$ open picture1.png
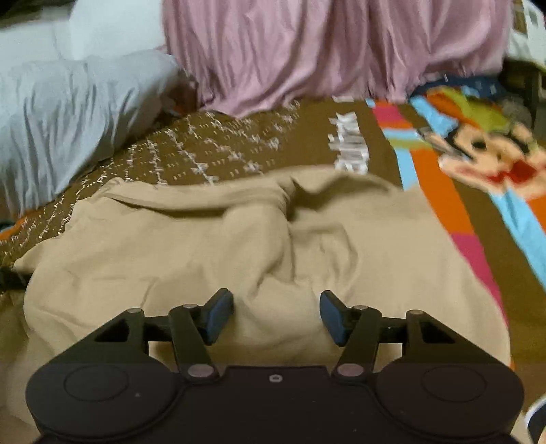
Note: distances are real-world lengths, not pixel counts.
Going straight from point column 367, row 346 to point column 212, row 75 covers 47.6 inches.
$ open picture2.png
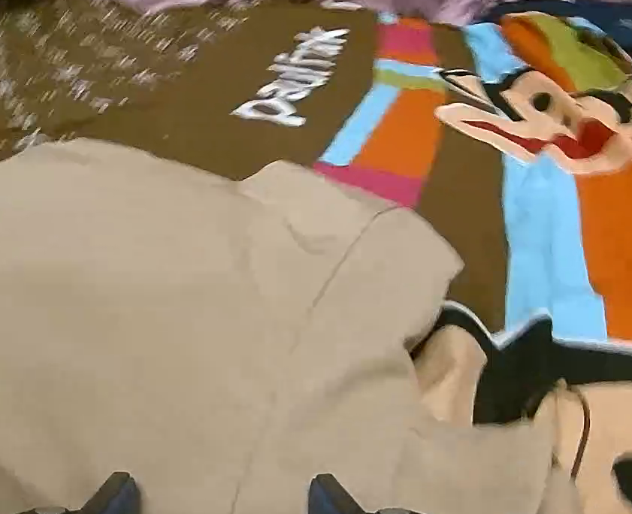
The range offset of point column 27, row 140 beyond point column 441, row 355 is 8.4 inches.
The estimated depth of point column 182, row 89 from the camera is 23.2 inches.
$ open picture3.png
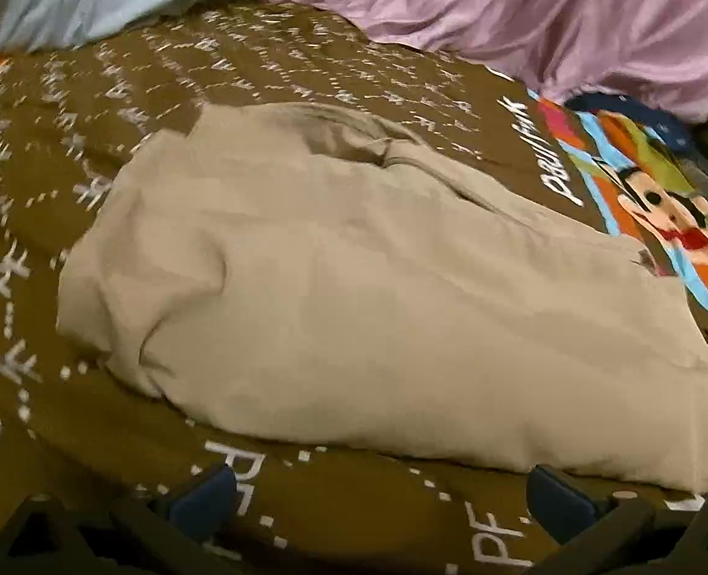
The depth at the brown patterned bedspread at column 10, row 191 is 9.7 inches.
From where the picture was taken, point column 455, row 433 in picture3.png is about 7.6 inches away.
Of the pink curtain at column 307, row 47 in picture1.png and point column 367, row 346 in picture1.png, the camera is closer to point column 367, row 346 in picture1.png.
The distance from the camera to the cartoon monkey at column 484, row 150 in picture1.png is 15.3 inches.
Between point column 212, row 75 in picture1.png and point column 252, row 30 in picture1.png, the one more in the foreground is point column 252, row 30 in picture1.png.
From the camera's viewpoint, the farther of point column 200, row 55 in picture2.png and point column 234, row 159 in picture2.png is point column 200, row 55 in picture2.png.
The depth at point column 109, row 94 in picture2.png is 22.5 inches.
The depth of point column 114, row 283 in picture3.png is 7.1 inches.
